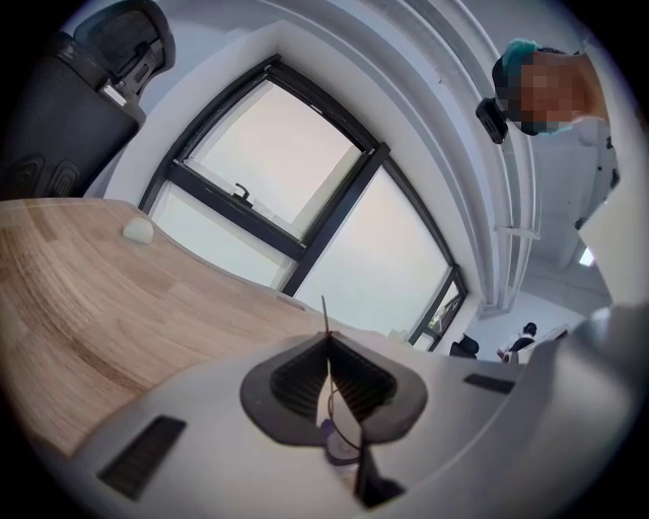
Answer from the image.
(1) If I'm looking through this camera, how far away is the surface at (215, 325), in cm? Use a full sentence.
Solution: The distance between the lens and the surface at (215, 325) is 20.9 cm.
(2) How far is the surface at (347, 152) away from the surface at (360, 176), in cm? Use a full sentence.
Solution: The surface at (347, 152) and the surface at (360, 176) sit about 19.5 cm from each other.
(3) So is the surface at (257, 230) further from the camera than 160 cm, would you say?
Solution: No.
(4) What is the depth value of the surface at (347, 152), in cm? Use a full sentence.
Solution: The camera's distance to the surface at (347, 152) comes out to 81.4 cm.
